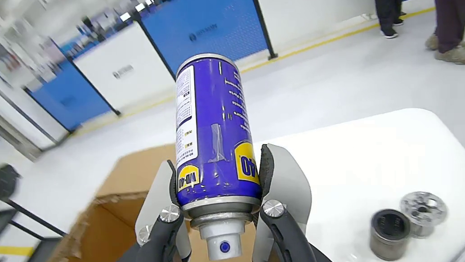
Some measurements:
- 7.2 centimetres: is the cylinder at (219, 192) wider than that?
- No.
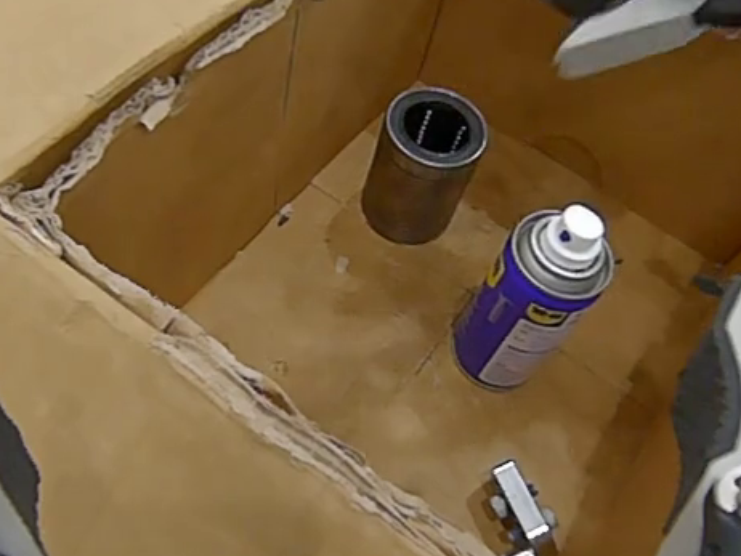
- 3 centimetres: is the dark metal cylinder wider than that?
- Yes.
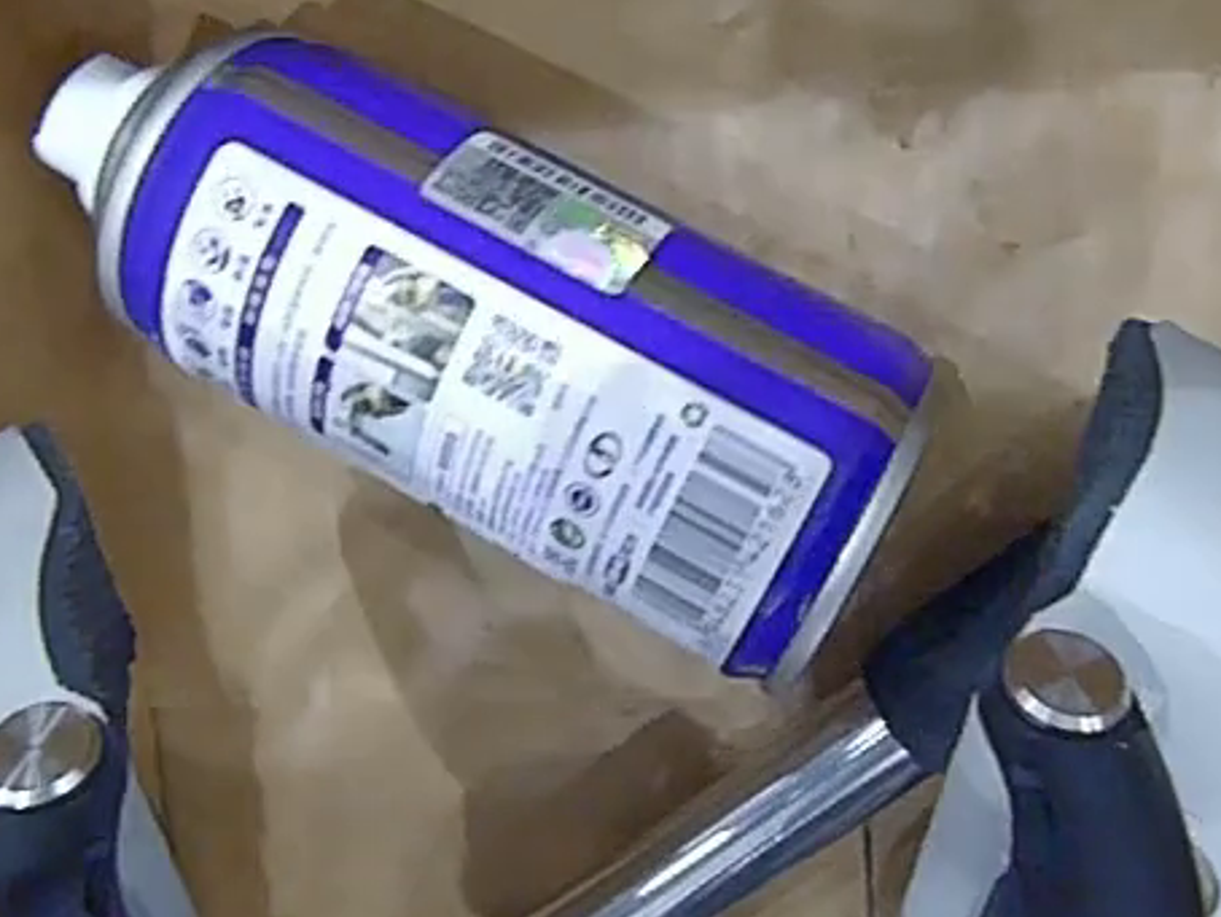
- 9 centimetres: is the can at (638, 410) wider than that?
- No.
